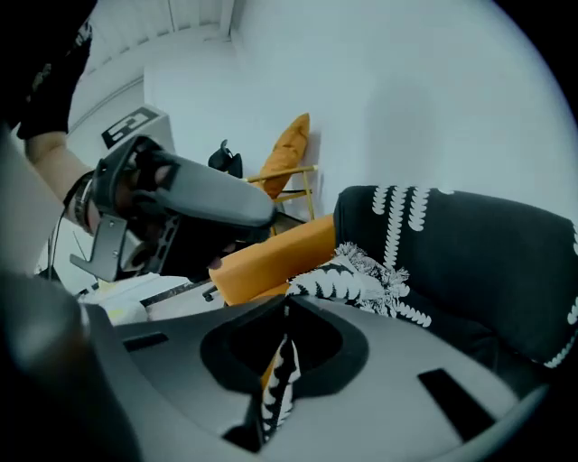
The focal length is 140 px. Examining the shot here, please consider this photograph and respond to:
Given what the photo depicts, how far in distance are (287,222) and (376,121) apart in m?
0.798

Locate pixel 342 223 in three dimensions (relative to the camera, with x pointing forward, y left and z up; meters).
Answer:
(0.550, -0.228, 0.023)

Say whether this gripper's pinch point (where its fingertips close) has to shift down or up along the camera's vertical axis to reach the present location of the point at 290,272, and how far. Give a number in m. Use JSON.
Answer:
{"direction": "down", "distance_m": 0.120}

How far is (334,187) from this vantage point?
0.662 m

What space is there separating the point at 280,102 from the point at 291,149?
534mm

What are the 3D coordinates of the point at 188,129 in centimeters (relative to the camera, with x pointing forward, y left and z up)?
(86.6, 86.4, 86.1)

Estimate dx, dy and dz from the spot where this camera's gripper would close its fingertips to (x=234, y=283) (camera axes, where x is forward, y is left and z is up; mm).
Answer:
(357, 191, -150)

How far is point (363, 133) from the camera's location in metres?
0.399

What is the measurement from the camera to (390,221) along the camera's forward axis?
14.40 inches

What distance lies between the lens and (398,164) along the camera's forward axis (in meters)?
0.337

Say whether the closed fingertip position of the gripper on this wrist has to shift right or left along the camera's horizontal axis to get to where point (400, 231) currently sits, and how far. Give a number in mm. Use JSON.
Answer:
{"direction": "right", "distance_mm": 339}

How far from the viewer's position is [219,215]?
7.8 cm

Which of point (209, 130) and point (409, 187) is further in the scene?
point (209, 130)

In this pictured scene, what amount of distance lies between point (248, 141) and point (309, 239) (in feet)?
3.556

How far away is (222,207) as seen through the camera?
0.078 metres

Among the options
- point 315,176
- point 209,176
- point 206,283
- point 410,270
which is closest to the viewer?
point 209,176

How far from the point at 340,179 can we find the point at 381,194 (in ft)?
0.805

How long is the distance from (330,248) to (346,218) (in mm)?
148

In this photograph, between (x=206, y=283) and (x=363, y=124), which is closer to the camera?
(x=363, y=124)

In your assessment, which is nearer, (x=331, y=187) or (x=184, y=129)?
(x=331, y=187)

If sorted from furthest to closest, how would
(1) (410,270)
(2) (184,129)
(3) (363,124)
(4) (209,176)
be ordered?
1. (2) (184,129)
2. (3) (363,124)
3. (1) (410,270)
4. (4) (209,176)

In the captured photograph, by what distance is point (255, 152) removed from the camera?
3.691 ft

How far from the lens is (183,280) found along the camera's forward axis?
4.015 ft

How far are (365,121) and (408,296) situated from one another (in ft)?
1.909

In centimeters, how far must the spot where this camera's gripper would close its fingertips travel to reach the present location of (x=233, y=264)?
40.8

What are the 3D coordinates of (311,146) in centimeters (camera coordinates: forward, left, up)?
(68.7, -12.7, 45.8)

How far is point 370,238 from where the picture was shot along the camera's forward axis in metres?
0.443
